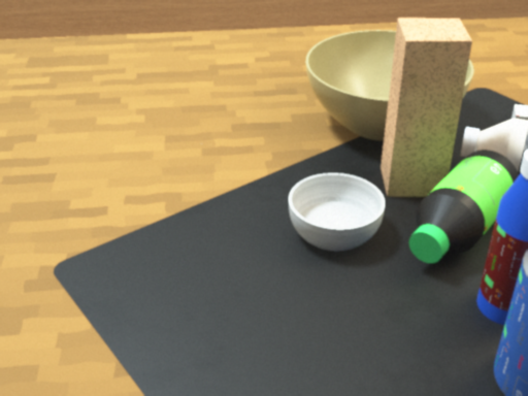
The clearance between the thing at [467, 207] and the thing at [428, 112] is 0.5 cm.
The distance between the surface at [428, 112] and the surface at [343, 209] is 11.8 cm.
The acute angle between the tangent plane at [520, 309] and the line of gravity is 0 deg.
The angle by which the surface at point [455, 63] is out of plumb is 0 deg.
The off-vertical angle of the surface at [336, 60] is 25 deg.
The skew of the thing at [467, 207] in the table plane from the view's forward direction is 38 deg.
